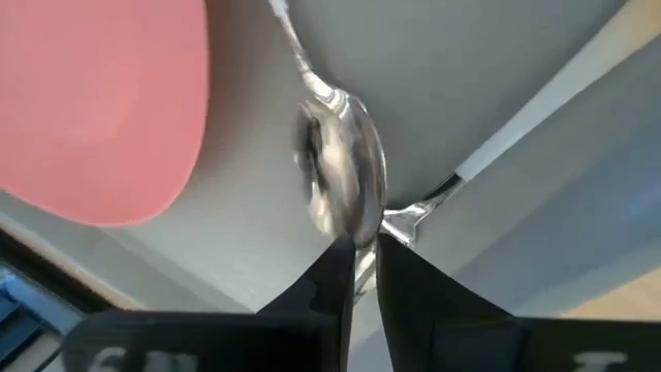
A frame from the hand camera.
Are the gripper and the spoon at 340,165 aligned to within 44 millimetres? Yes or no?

Yes

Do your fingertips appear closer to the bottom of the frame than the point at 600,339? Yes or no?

No.

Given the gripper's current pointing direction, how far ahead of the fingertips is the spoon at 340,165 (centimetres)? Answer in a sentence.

The fingertips would draw even with the spoon at 340,165 after a forward move of 1.5 centimetres.

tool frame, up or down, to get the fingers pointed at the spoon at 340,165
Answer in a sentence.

To aim directly at the spoon at 340,165, the end effector must shift, in its own frame, up.

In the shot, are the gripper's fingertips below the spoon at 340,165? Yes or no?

Yes.

